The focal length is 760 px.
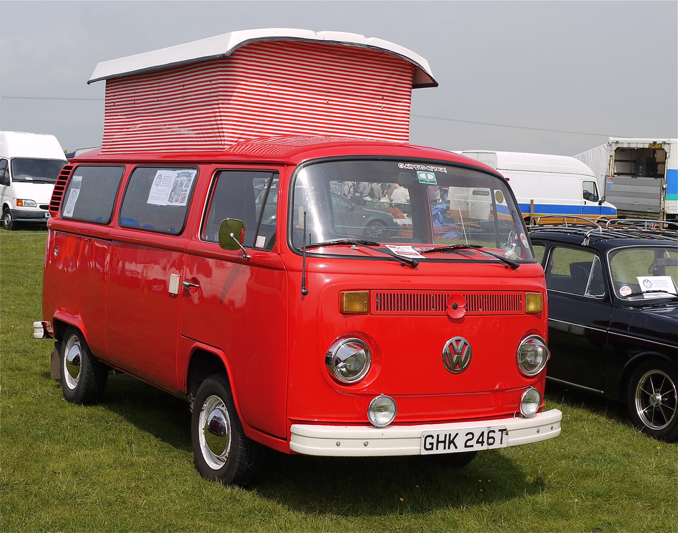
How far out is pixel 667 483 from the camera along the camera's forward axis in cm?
559

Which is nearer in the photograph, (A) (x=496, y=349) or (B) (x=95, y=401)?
(A) (x=496, y=349)

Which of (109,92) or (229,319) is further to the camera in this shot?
(109,92)

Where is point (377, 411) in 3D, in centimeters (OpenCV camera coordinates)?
(23, 85, 442)

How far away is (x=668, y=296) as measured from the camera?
741 centimetres

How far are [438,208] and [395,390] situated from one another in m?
1.43

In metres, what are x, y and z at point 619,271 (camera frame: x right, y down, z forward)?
(2.79, 0.05, 7.52)

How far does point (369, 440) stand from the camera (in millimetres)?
4293

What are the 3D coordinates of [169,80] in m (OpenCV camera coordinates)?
(-1.54, -1.69, 6.87)

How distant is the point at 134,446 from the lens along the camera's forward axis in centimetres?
588

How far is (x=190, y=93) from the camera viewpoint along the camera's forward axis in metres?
6.60

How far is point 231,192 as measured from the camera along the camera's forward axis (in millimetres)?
5277

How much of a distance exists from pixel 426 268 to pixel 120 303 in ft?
9.40

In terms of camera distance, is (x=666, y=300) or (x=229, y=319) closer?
(x=229, y=319)

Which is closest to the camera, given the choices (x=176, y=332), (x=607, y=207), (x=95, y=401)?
(x=176, y=332)

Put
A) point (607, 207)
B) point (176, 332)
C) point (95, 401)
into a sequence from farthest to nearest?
point (607, 207) > point (95, 401) > point (176, 332)

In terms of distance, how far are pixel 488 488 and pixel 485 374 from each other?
3.48 ft

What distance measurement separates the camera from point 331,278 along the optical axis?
4.36m

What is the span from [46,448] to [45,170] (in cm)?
2024

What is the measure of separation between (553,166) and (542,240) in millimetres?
20455

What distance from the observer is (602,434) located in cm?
678

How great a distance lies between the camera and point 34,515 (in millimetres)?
4613

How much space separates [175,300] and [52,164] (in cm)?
2097
